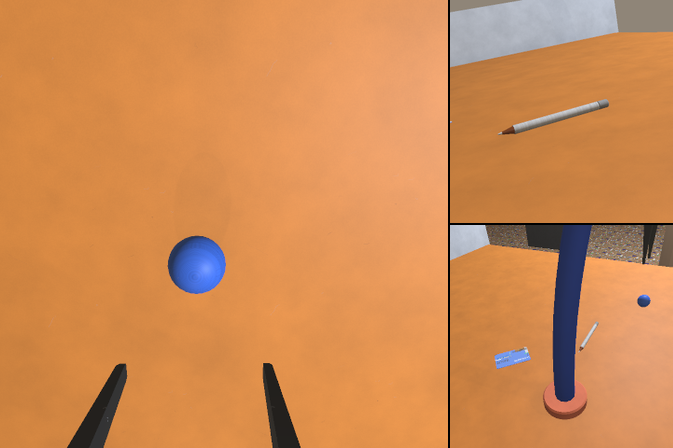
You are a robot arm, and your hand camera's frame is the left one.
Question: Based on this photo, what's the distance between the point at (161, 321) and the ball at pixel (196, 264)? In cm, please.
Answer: 8.2 cm

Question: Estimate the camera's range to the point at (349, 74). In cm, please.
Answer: 23.1 cm

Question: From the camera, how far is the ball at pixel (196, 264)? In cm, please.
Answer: 22.9 cm

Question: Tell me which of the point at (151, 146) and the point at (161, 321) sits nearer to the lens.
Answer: the point at (151, 146)

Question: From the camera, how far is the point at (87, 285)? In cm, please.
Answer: 27.5 cm

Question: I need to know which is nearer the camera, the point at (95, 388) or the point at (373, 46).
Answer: the point at (373, 46)

